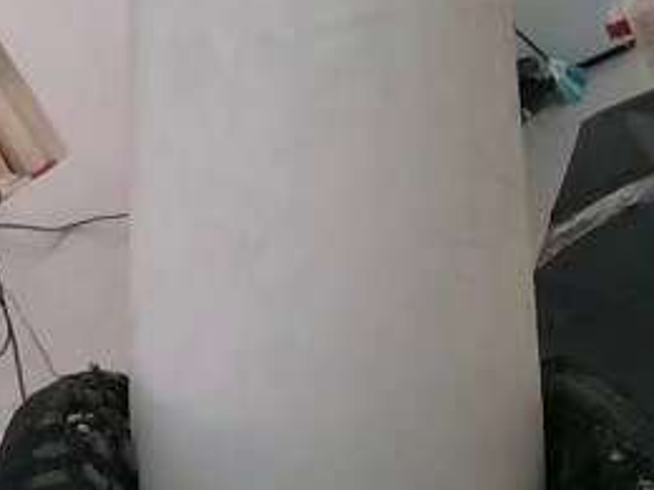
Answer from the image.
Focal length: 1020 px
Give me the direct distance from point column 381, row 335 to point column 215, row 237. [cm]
1.4 cm
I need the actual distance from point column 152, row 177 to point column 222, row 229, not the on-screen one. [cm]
0.9 cm
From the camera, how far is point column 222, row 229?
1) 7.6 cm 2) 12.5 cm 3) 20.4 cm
1
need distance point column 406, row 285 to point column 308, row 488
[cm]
1.6 cm
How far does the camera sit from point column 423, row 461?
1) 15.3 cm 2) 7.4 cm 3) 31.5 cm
2
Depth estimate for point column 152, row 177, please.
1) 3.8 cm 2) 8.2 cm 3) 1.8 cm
2
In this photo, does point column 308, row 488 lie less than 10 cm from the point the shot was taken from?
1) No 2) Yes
2
